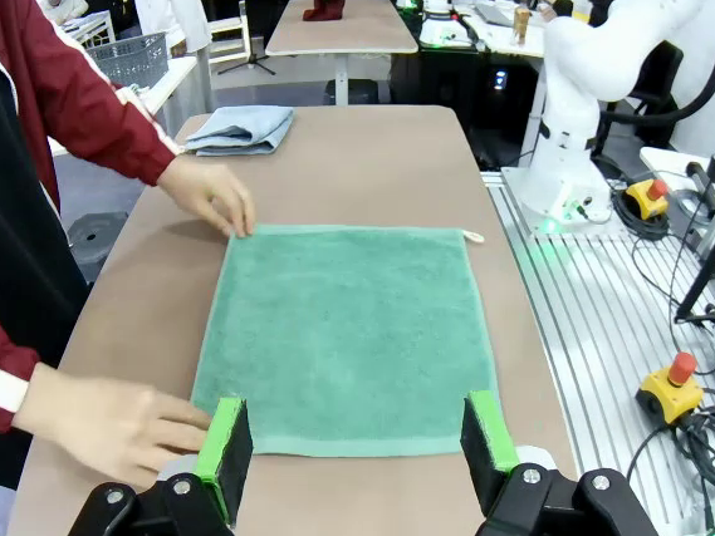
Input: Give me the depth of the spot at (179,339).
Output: ~0.517m.
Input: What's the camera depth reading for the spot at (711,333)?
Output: ~0.671m.
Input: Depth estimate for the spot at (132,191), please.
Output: ~2.330m.
